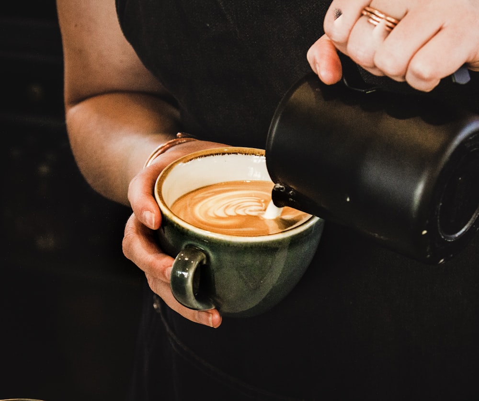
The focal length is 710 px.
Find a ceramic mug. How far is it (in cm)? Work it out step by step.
Location: (228, 254)
Edges: (180, 159), (268, 308)
Apparent size = sqrt((268 - 180)^2 + (308 - 159)^2) = 173 px
True size: about 10.1 cm
Depth = focal length * true size / apparent size = 710 * 10.1 / 173 = 41.5 cm
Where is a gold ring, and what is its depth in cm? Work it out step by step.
Location: (379, 17)
Edges: (362, 10), (396, 25)
Apparent size = sqrt((396 - 362)^2 + (25 - 10)^2) = 37 px
True size: about 1.8 cm
Depth = focal length * true size / apparent size = 710 * 1.8 / 37 = 34.5 cm
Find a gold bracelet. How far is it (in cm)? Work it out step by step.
Location: (167, 146)
Edges: (143, 166), (189, 136)
Apparent size = sqrt((189 - 143)^2 + (166 - 136)^2) = 55 px
True size: about 4.3 cm
Depth = focal length * true size / apparent size = 710 * 4.3 / 55 = 55.5 cm
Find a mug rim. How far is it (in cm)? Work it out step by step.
Location: (216, 234)
Edges: (161, 172), (302, 231)
Apparent size = sqrt((302 - 161)^2 + (231 - 172)^2) = 153 px
True size: about 8.9 cm
Depth = focal length * true size / apparent size = 710 * 8.9 / 153 = 41.3 cm
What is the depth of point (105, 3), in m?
0.65
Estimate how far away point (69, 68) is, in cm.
68.2
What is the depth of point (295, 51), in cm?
51.4
